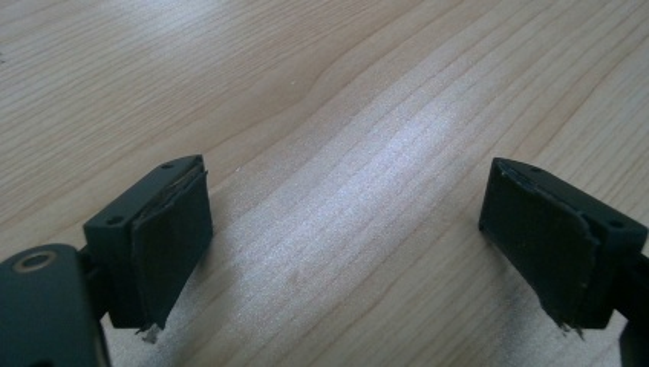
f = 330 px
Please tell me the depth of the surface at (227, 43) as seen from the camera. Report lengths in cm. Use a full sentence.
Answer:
The z-distance from the camera to the surface at (227, 43) is 13.2 centimetres.
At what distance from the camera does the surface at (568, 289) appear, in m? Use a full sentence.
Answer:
From the lens, the surface at (568, 289) is about 0.061 metres away.
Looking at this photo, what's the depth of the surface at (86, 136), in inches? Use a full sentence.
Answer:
From where the picture was taken, the surface at (86, 136) is about 4.5 inches away.
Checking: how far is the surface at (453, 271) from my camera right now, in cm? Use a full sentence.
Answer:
The surface at (453, 271) lies at roughly 9.9 centimetres from the camera.
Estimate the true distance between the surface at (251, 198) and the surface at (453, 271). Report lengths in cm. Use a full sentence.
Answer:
From the surface at (251, 198) to the surface at (453, 271) it is 6.6 centimetres.
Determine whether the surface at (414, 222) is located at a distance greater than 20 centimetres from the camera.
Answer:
No
